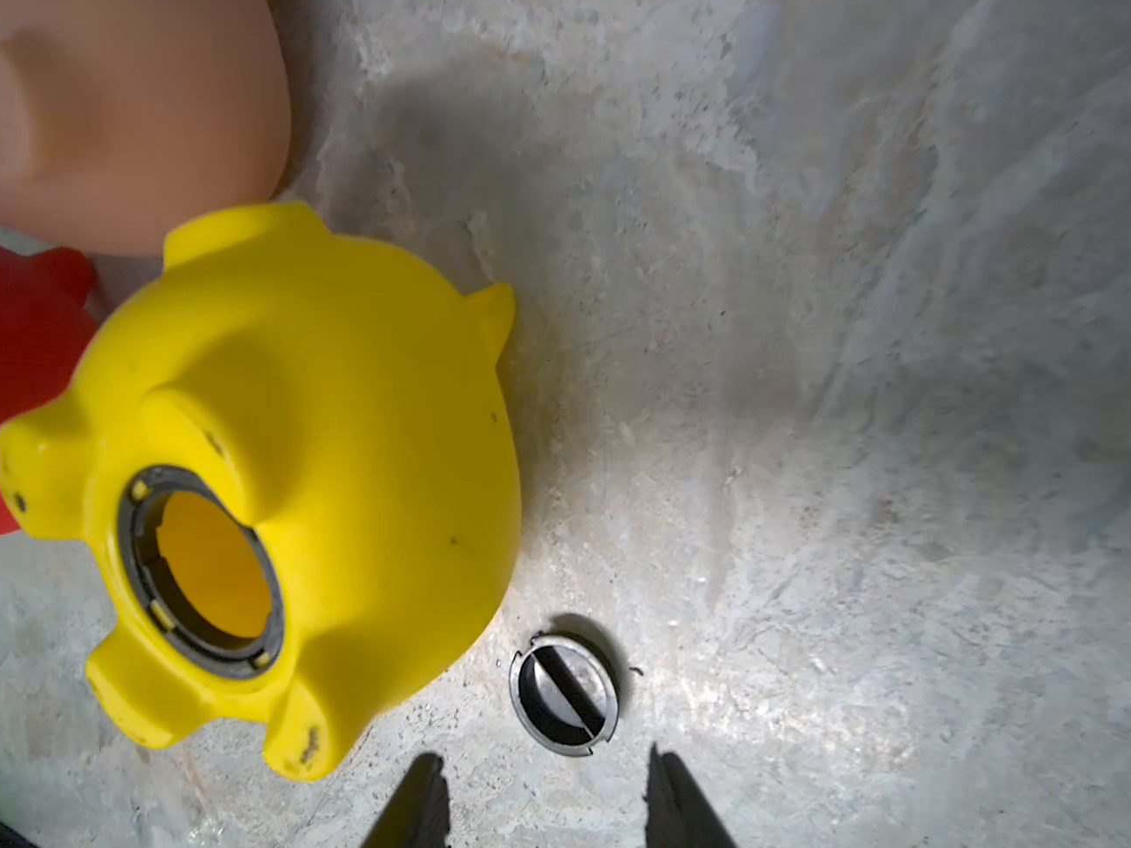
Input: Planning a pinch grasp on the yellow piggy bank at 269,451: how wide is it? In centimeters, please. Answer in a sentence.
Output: To fit around the yellow piggy bank at 269,451, the fingers should spread 10.0 cm.
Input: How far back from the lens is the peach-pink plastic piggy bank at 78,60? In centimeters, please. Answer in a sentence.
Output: Looking through the camera, the peach-pink plastic piggy bank at 78,60 is about 13.8 cm away.
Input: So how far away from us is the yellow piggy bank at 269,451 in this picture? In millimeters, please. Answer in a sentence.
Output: Relative to the camera, the yellow piggy bank at 269,451 sits at a depth of 102 mm.
